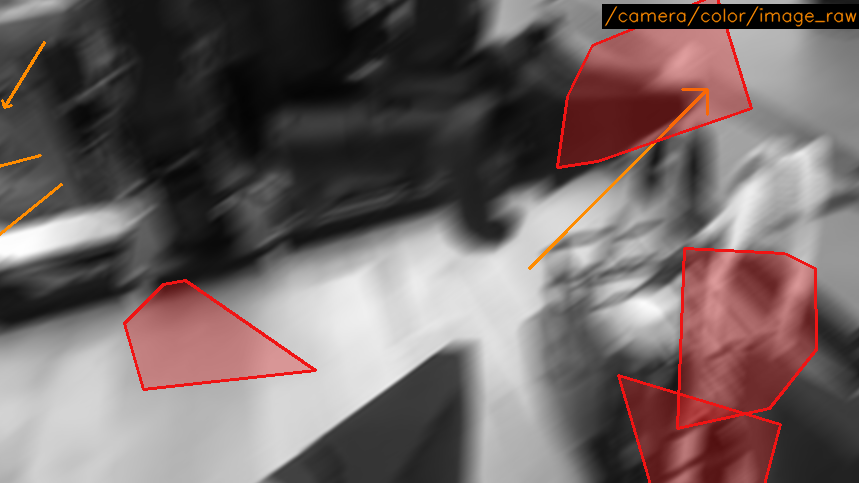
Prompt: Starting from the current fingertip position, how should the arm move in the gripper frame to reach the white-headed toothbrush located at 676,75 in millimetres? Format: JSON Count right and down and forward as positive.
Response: {"right_mm": 52, "down_mm": -4, "forward_mm": 271}

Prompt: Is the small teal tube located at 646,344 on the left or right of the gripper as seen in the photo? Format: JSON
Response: {"value": "right"}

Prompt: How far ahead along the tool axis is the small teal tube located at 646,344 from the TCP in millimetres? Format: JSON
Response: {"value_mm": 217}

